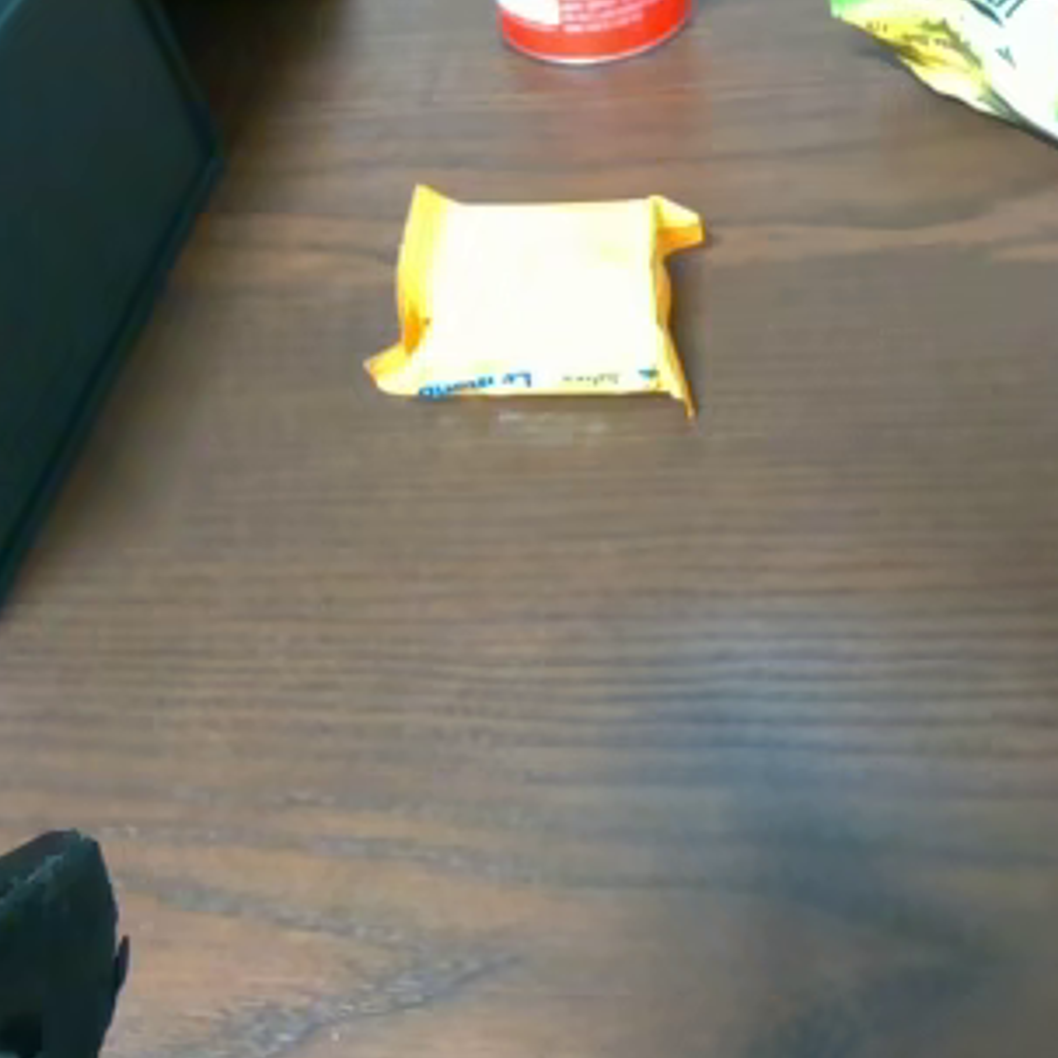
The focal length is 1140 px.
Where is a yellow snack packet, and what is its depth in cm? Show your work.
Pixel: (535, 291)
Edge pixels: (400, 289), (668, 303)
Size in the image = sqrt((668 - 400)^2 + (303 - 289)^2) = 268 px
Actual size: about 6.7 cm
Depth = focal length * actual size / size in the image = 1140 * 6.7 / 268 = 28.5 cm
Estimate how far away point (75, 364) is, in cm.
28.7
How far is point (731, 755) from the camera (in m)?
0.223
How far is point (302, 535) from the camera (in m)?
0.265
